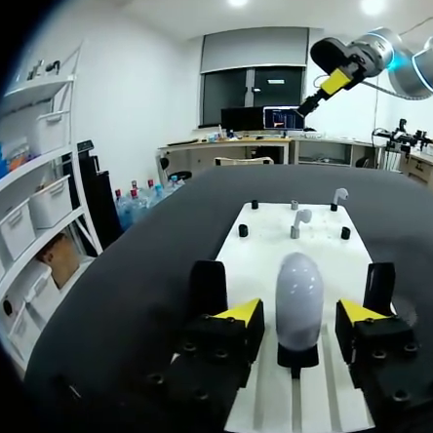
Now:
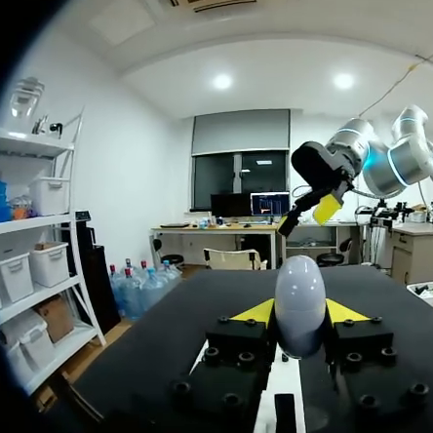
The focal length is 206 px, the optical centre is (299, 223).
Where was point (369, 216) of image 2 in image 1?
[386, 140]
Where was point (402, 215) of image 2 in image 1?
[420, 143]
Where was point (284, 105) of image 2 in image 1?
[303, 24]
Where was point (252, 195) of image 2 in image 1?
[265, 109]
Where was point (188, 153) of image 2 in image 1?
[197, 71]
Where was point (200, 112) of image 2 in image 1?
[210, 31]
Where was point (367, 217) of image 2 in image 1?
[383, 140]
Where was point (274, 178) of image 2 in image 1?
[288, 96]
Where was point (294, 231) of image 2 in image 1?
[307, 146]
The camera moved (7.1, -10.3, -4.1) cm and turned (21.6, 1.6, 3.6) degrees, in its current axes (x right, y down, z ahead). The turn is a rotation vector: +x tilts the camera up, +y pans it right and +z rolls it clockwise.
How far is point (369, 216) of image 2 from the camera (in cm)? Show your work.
In image 1: (386, 140)
Lens distortion: too large to triangulate
Estimated depth ≈ 246.1 cm
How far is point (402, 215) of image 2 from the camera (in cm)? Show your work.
In image 1: (420, 143)
Lens distortion: too large to triangulate
Estimated depth ≈ 197.9 cm
